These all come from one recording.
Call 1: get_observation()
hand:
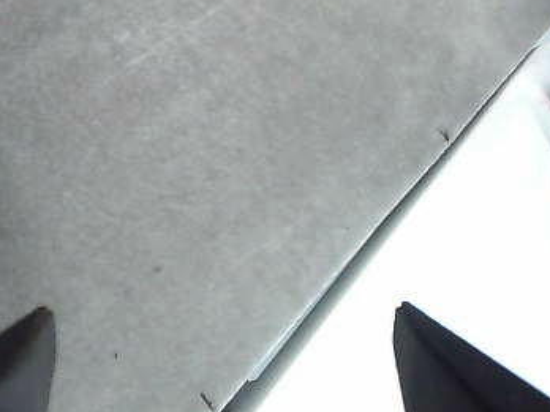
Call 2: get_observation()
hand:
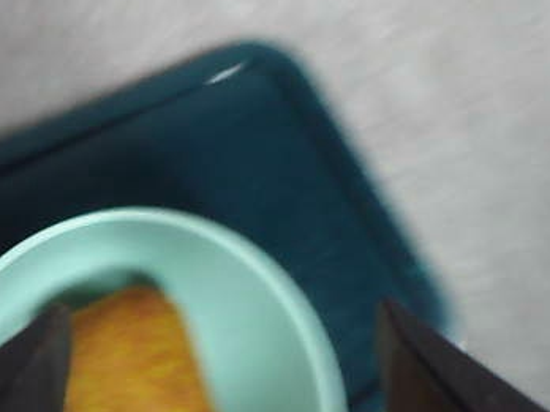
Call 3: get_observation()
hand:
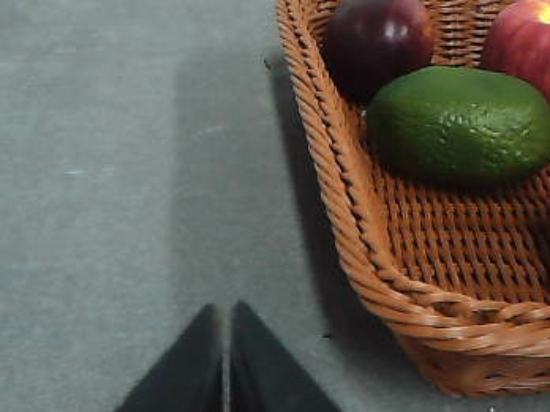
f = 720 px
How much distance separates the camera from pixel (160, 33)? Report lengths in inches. 19.8 in
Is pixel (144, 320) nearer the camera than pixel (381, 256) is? no
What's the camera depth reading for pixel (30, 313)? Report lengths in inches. 11.1 in
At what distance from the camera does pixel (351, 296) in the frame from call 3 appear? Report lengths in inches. 11.8 in
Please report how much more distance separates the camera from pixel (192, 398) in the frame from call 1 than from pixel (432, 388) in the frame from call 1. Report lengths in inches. 8.1 in
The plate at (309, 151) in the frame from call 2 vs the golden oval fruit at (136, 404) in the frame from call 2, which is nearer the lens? the golden oval fruit
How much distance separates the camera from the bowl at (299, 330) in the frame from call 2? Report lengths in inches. 9.3 in
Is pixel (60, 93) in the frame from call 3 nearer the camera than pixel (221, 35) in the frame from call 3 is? yes
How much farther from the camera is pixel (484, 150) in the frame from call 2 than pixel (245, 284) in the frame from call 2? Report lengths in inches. 4.6 in
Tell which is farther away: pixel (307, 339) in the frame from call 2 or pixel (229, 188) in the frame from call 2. pixel (229, 188) in the frame from call 2
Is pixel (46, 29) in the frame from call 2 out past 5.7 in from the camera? yes
